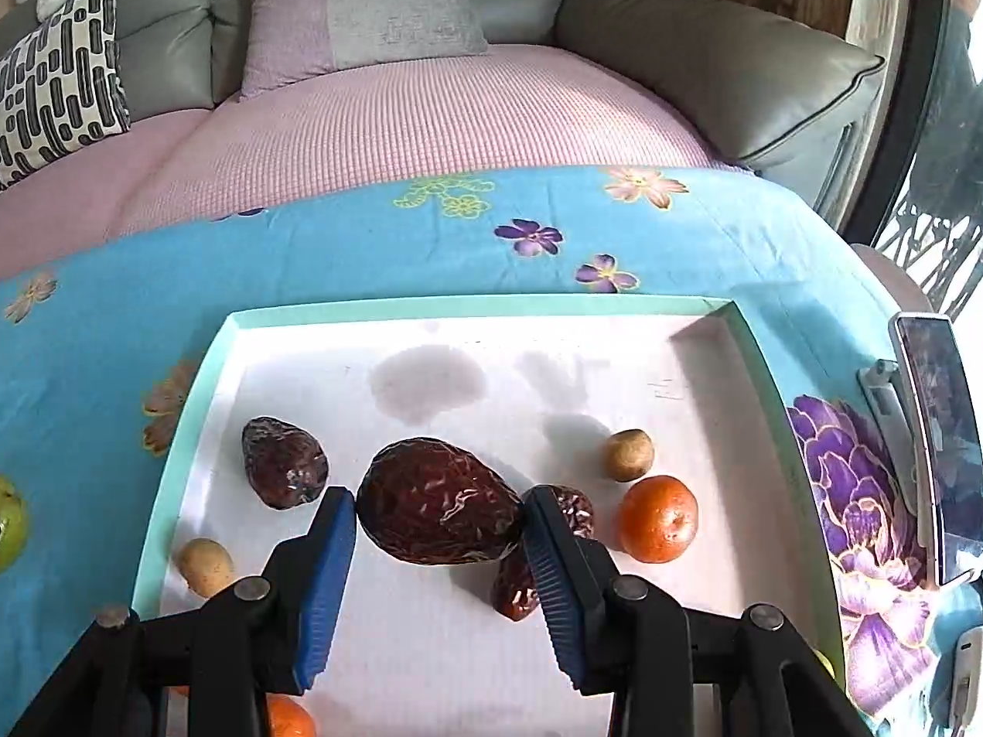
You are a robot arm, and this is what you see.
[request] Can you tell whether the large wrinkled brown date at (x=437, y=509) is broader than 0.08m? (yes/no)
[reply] no
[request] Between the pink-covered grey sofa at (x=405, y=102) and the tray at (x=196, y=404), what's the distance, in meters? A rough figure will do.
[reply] about 0.44m
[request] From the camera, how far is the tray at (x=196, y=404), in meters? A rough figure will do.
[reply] about 0.22m
